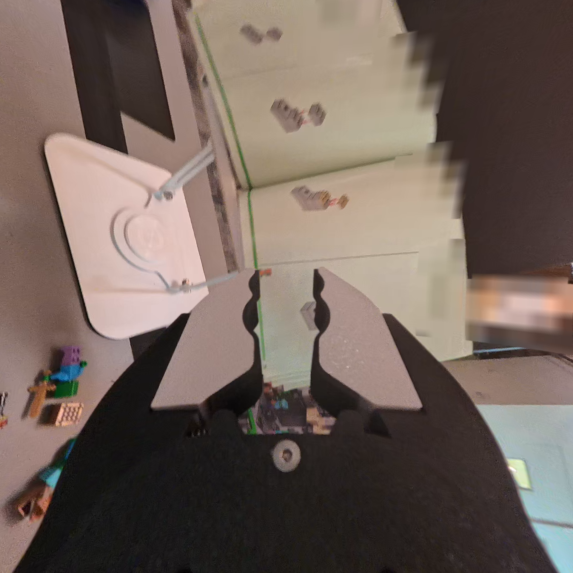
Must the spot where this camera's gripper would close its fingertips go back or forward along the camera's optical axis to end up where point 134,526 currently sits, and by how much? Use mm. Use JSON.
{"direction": "back", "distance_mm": 103}

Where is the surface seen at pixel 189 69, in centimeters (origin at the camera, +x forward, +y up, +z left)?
(51.1, 46.0, 20.6)

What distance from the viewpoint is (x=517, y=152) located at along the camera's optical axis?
21.7 cm

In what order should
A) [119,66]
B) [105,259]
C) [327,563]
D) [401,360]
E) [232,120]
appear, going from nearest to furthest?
1. [327,563]
2. [401,360]
3. [232,120]
4. [105,259]
5. [119,66]

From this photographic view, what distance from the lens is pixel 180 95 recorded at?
17.31 inches

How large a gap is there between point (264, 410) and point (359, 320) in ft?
0.96

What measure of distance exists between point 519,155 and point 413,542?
1.000 feet

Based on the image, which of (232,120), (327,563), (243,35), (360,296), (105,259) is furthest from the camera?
(105,259)

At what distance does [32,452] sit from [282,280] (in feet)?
0.78

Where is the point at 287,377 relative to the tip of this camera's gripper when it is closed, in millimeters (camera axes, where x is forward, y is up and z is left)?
(68, -89, -1)

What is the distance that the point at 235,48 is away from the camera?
0.21 m

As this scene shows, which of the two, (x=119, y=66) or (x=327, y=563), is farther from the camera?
(x=119, y=66)

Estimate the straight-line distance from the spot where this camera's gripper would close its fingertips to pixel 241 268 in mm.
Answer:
65

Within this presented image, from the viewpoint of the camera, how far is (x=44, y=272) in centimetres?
21.9

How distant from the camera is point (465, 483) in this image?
4.9cm

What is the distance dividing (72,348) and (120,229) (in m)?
0.14

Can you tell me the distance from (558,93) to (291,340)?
0.33 meters

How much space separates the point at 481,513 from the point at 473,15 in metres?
0.37

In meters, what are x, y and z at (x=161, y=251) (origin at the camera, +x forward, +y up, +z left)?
(0.319, 0.047, 0.166)

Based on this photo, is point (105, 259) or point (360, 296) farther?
point (105, 259)

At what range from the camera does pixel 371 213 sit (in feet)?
0.63

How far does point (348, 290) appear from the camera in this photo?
0.350ft

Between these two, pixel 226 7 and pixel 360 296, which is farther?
pixel 226 7

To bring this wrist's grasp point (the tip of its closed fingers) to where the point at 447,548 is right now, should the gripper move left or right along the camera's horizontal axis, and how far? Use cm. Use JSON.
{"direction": "right", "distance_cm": 2.6}

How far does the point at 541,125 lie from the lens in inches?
8.63

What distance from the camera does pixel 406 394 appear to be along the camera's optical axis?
0.214ft

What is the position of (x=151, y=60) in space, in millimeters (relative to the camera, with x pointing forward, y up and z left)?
(395, 371, 222)
